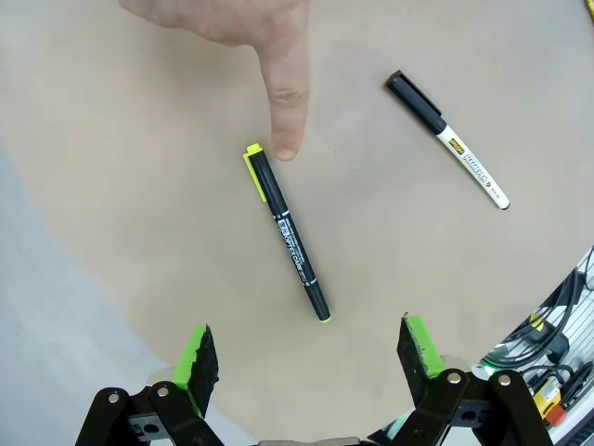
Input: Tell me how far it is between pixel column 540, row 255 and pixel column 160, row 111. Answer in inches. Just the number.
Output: 13.4
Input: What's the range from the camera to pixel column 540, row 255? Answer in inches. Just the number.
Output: 10.1
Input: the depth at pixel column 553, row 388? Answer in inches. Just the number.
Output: 17.2
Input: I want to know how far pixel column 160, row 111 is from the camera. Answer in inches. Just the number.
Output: 7.9
